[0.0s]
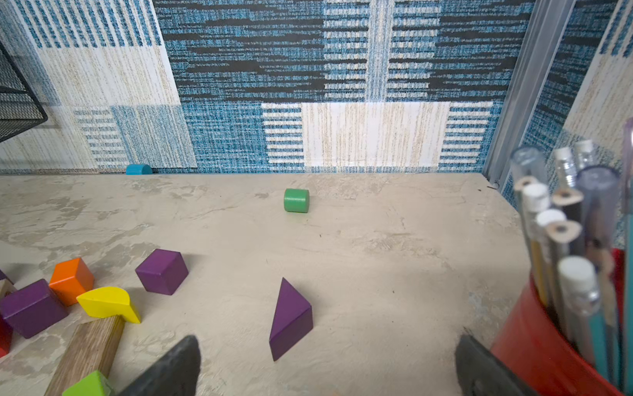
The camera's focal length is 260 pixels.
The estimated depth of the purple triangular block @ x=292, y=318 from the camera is 0.204 meters.
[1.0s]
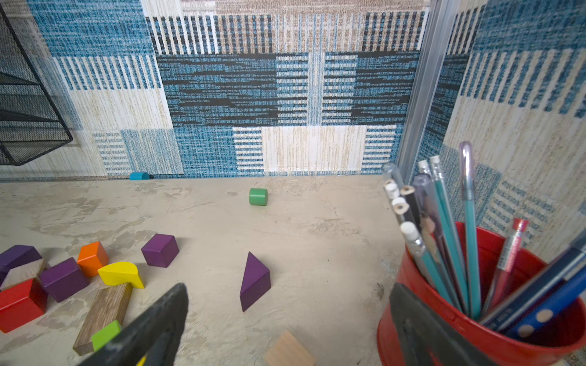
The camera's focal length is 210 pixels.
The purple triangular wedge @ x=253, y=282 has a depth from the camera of 0.228 meters.
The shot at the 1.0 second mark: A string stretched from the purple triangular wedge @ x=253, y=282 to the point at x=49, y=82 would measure 0.614 meters.
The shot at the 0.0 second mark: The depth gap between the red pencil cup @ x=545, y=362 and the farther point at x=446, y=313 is 0.132 meters.
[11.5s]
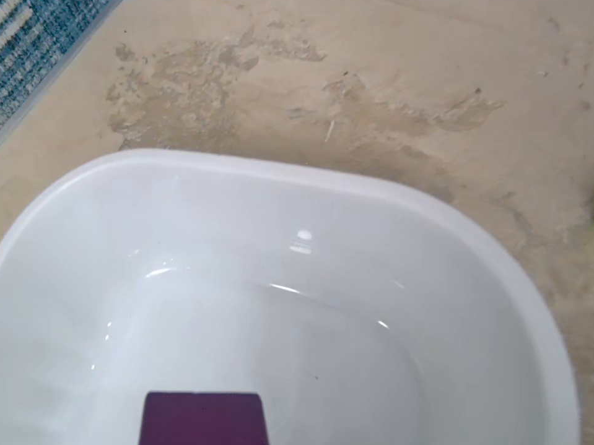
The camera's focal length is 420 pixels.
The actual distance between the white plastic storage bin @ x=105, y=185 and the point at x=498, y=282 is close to 0.121 meters.
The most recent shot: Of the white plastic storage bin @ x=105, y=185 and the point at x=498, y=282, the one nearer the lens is the point at x=498, y=282.
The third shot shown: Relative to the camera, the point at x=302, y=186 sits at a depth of 0.125 meters.
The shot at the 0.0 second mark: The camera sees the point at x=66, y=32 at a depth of 0.433 meters.
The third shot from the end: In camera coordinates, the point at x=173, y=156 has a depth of 0.518 meters.
